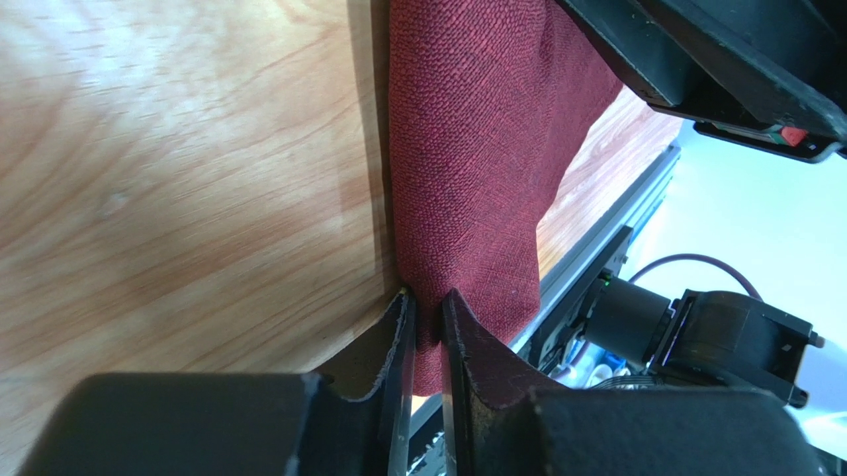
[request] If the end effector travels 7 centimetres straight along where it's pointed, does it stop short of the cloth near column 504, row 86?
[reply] No
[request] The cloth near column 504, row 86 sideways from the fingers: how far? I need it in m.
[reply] Right 0.02 metres
